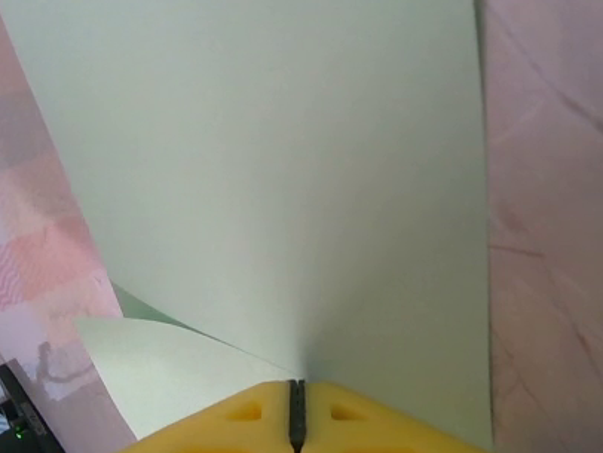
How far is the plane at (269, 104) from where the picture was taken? 3.0 in
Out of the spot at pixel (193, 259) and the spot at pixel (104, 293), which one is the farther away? The spot at pixel (104, 293)
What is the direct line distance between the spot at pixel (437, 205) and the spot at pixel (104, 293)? 5.3 in
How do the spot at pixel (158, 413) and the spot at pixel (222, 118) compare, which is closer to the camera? The spot at pixel (222, 118)
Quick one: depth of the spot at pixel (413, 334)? 2.8 in
